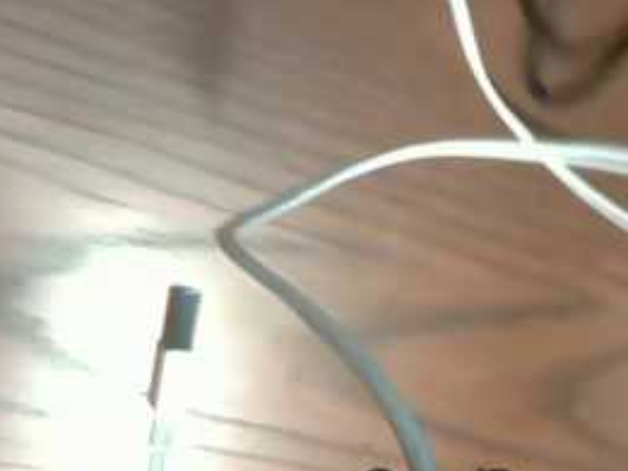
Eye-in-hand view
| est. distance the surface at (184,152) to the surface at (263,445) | 11.6 cm |
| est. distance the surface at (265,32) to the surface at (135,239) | 7.4 cm |
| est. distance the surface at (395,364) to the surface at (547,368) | 6.3 cm |
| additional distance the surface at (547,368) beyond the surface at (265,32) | 7.3 cm |
